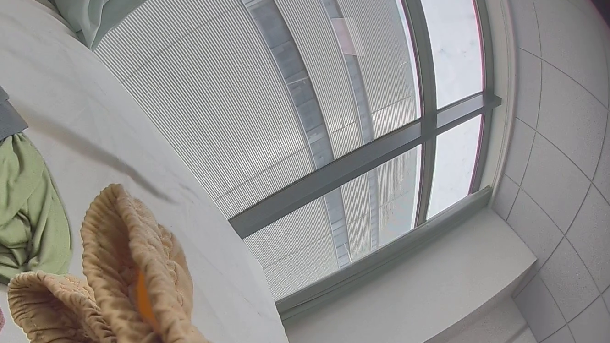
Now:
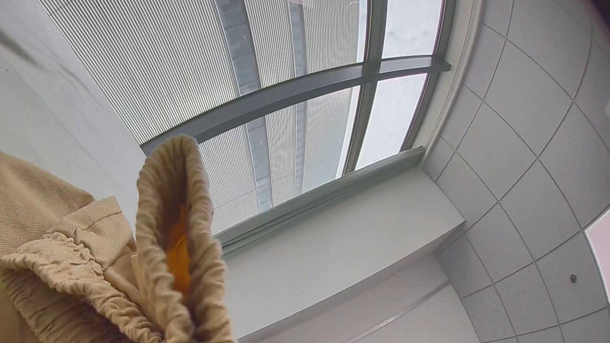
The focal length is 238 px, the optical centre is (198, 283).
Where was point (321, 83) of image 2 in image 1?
[386, 148]
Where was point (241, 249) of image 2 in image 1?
[319, 306]
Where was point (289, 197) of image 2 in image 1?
[366, 253]
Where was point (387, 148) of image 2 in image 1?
[455, 193]
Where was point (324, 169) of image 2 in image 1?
[398, 222]
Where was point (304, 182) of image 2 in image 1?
[380, 237]
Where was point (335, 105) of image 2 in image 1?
[401, 163]
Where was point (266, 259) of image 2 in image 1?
[345, 315]
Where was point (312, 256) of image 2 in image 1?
[389, 310]
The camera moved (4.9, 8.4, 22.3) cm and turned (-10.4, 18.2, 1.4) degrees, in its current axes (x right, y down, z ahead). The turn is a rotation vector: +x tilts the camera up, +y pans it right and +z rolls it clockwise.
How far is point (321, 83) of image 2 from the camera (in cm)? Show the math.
Same point in image 1: (386, 148)
Lens distortion: too large to triangulate
Estimated depth ≈ 104.3 cm
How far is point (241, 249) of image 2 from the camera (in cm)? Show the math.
Same point in image 1: (319, 306)
Lens distortion: too large to triangulate
Estimated depth ≈ 210.5 cm
